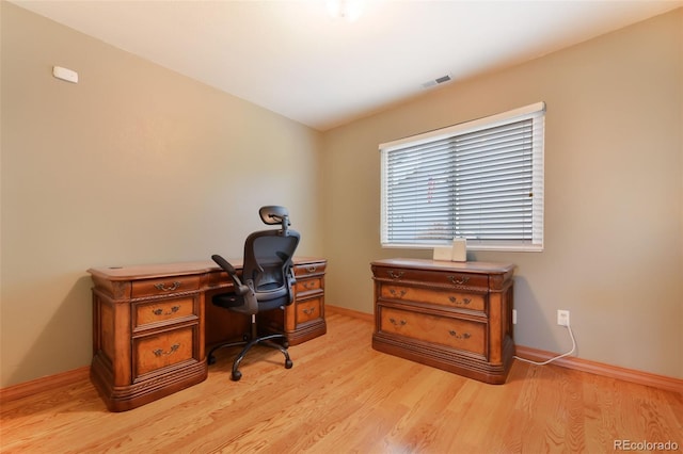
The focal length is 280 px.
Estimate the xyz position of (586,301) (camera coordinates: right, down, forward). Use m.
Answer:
(1.83, 0.55, 2.07)

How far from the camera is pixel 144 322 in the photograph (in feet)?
5.69

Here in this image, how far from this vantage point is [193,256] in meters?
2.58

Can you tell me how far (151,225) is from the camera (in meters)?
2.31

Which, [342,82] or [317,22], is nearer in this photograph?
[317,22]

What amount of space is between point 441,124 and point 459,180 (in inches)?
24.0

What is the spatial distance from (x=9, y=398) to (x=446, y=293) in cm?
293

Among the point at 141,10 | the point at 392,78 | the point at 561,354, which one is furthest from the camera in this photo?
the point at 392,78

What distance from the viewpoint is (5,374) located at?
171 centimetres

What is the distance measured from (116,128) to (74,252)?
38.2 inches

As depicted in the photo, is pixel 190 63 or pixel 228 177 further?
pixel 228 177

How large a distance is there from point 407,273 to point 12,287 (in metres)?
2.68

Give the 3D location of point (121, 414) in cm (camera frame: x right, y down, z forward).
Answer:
(-127, 108, 159)

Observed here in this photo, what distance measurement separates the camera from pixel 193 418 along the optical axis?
156 cm

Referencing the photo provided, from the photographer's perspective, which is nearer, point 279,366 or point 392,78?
point 279,366

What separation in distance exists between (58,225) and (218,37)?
68.2 inches

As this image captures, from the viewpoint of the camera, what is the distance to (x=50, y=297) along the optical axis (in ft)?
6.10

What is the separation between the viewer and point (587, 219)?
2064mm

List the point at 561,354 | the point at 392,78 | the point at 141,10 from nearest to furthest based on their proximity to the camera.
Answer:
the point at 141,10 → the point at 561,354 → the point at 392,78

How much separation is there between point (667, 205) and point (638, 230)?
213 mm

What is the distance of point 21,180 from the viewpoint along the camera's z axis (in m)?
1.77

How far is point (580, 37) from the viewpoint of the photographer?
6.70 ft

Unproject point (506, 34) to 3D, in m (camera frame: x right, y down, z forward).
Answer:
(1.19, -1.39, 2.00)
